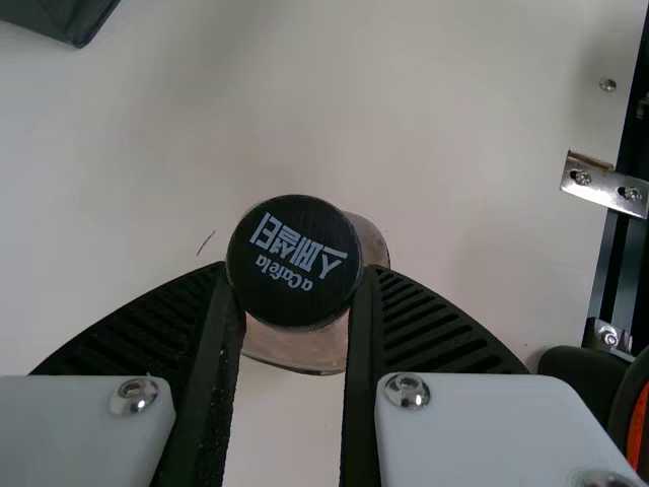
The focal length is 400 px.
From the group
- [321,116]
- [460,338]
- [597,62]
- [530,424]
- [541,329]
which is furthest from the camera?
[597,62]

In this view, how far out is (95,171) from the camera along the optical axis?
30.9 cm

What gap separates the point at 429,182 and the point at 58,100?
31.4 centimetres

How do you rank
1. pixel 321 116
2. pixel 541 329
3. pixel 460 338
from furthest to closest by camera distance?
1. pixel 321 116
2. pixel 541 329
3. pixel 460 338

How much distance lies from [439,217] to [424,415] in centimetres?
25.5

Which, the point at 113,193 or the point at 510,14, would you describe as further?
the point at 510,14

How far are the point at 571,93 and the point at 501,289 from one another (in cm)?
19.2

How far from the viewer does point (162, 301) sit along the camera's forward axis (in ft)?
0.34

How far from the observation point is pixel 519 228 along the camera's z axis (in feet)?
0.99

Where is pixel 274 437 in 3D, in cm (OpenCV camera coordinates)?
(-3.3, 13.0, 25.6)

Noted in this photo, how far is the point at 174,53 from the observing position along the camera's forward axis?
344 mm

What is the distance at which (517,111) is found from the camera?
334 mm

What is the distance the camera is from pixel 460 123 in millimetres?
329

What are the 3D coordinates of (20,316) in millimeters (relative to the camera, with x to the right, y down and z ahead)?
(-213, 55, 275)

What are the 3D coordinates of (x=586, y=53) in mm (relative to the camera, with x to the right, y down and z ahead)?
(238, -167, 355)

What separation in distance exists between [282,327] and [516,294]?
0.24m

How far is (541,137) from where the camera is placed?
0.33m

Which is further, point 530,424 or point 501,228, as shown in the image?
point 501,228

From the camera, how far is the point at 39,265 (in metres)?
0.29

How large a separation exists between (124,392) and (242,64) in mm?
328

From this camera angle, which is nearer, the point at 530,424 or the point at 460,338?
the point at 530,424

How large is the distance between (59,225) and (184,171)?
3.94 inches

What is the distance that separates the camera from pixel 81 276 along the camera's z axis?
284 mm
